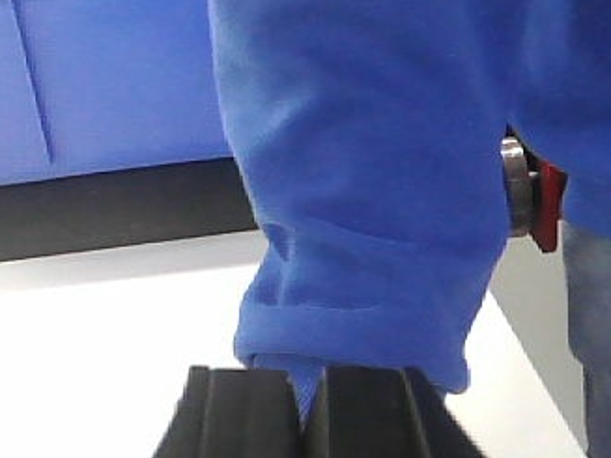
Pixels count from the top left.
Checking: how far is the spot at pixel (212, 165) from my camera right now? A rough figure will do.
76 centimeters
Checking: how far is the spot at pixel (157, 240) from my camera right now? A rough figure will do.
73 centimeters
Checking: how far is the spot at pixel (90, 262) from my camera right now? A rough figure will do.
70 centimeters
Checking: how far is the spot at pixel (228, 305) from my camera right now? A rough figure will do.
61 centimeters
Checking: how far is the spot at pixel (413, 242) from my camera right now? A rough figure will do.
31 centimeters
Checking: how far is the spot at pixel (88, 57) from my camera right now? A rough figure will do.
71 centimeters
